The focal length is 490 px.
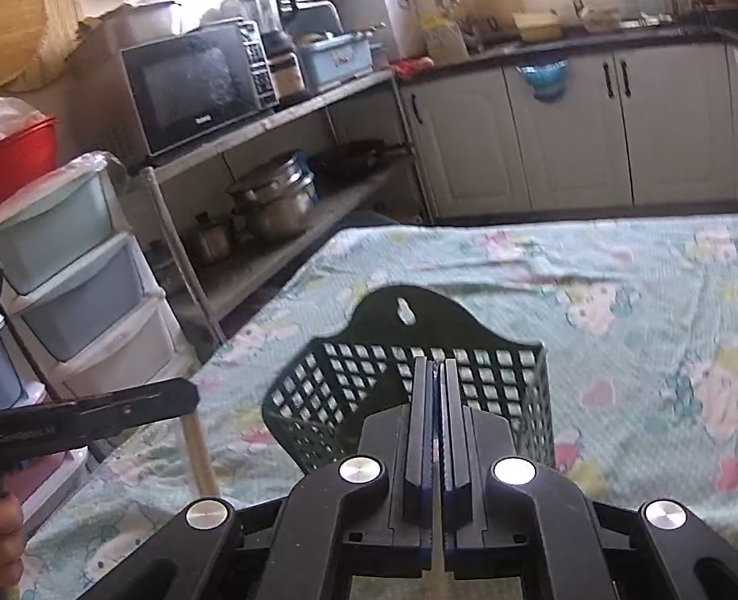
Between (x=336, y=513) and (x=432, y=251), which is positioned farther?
(x=432, y=251)

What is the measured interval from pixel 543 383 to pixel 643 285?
0.285 meters

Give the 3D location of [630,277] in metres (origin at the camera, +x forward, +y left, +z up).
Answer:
(0.488, -0.290, 0.021)

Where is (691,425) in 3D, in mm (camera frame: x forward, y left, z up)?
(301, -238, -102)

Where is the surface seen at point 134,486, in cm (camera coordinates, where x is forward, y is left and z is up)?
(44.7, 25.2, -20.0)

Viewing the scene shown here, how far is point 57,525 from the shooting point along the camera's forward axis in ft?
1.325

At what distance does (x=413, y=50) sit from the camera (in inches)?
81.61

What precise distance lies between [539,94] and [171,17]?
119.0cm

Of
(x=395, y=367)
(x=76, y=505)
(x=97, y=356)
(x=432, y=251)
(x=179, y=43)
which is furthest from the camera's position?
(x=179, y=43)

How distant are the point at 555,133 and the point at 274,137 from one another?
1.064 meters

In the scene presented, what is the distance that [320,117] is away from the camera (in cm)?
200.0

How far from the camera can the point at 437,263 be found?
2.190 feet

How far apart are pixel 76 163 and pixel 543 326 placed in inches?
35.26

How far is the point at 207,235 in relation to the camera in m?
1.367

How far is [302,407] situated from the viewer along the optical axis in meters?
0.352

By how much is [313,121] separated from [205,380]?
1615mm

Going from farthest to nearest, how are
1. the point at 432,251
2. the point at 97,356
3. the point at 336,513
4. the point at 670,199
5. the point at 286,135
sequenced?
the point at 286,135 → the point at 670,199 → the point at 97,356 → the point at 432,251 → the point at 336,513

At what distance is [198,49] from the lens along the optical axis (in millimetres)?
1052

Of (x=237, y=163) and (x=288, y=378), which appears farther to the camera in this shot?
(x=237, y=163)

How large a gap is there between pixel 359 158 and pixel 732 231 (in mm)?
1382

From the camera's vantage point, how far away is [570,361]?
417 mm

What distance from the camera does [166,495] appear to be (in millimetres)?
414

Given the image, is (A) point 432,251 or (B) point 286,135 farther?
(B) point 286,135
